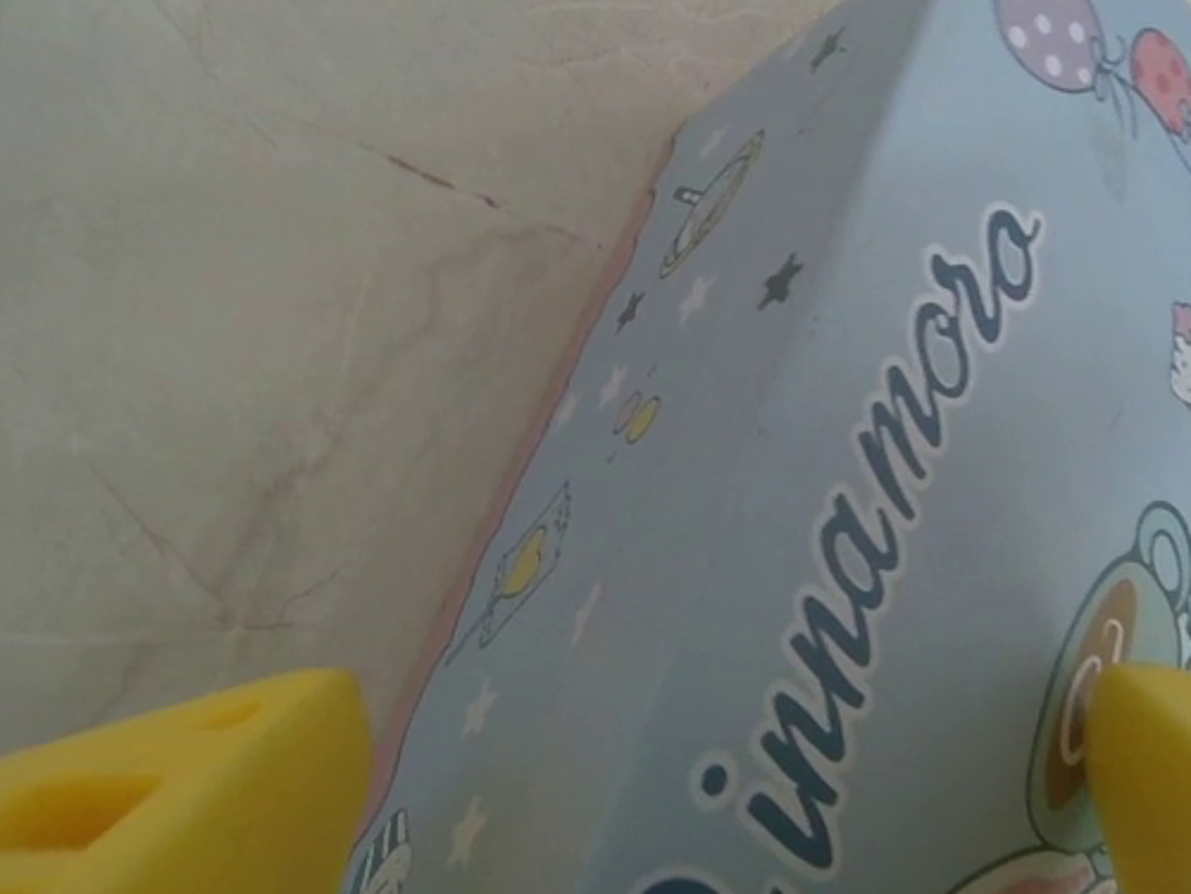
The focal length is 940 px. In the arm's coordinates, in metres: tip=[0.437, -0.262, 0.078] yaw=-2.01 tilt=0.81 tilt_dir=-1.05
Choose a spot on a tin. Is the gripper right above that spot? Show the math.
Tin: at (994, 482)
Where the gripper would land: (725, 719)
Offset right in the image ≈ 0.018 m
Offset up in the image ≈ 0.023 m
Image right, in the arm's axes = (cos(yaw), sin(yaw)) = (cos(-2.01), sin(-2.01)) = (-0.425, -0.905)
Image up, in the arm's axes = (-sin(yaw), cos(yaw)) = (0.905, -0.425)
Move = offset right * image right + offset up * image up = 0.018 * (-0.425, -0.905) + 0.023 * (0.905, -0.425) = (0.013, -0.026) m
Target = tip + move = (0.437, -0.262) + (0.013, -0.026) = (0.450, -0.288) m
Distance to move = sqrt(0.013^2 + (-0.026)^2) = 0.029 m
Lined up (within 0.02 m)? 0.029 >= 0.02, so no
